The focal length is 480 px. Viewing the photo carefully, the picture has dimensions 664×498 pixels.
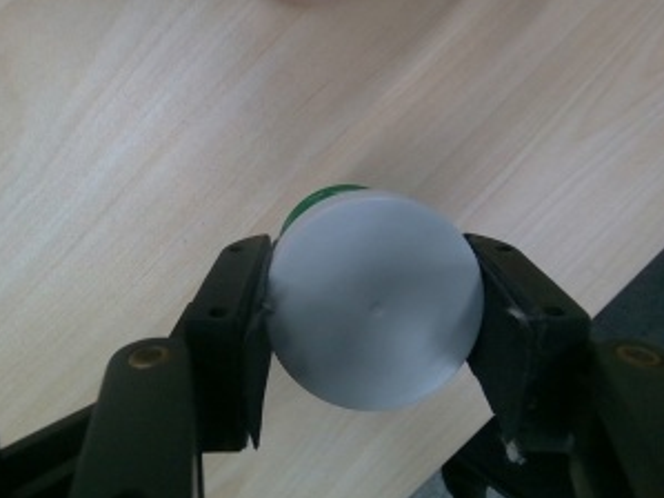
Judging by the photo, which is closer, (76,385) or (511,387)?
(511,387)

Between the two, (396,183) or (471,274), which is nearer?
(471,274)

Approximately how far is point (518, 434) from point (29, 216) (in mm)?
184

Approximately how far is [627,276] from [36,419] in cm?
27.5

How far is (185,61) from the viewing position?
17.9 cm

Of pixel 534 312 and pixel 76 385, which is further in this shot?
pixel 76 385

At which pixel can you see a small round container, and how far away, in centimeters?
(371, 299), 8.8 centimeters

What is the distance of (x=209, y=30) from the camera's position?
0.18 meters

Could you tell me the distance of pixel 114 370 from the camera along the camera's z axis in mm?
65

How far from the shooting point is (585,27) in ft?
0.67

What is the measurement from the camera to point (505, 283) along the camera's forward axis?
0.277ft

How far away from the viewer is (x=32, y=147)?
176 millimetres

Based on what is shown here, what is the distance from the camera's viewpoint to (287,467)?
226 mm

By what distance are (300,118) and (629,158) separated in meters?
0.15

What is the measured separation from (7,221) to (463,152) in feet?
0.60

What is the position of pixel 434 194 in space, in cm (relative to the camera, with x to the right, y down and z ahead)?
(4.4, -2.4, 20.8)

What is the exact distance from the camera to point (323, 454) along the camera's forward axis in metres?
0.23

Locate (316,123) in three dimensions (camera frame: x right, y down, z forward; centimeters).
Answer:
(-0.6, -5.0, 19.3)
